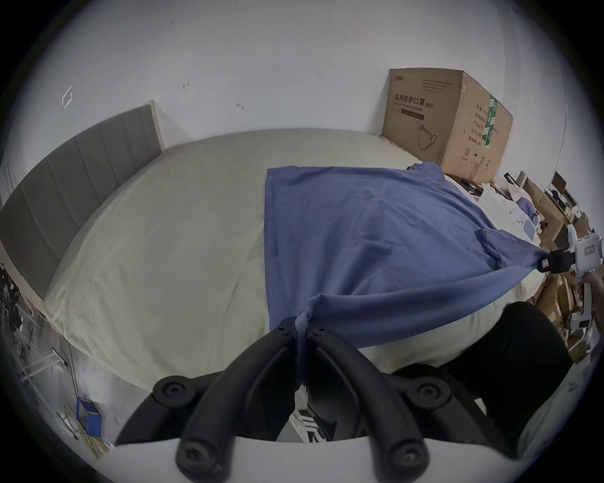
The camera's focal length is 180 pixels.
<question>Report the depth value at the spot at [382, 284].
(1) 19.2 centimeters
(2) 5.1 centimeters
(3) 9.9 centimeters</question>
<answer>(1)</answer>
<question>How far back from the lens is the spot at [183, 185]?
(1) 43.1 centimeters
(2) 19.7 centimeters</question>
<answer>(1)</answer>
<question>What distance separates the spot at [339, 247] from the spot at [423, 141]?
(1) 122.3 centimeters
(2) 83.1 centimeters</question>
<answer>(2)</answer>
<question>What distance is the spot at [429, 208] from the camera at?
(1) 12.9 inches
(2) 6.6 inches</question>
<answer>(1)</answer>
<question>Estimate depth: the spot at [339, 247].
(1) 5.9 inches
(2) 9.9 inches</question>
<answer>(2)</answer>
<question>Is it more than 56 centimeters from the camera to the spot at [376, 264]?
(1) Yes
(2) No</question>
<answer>(2)</answer>
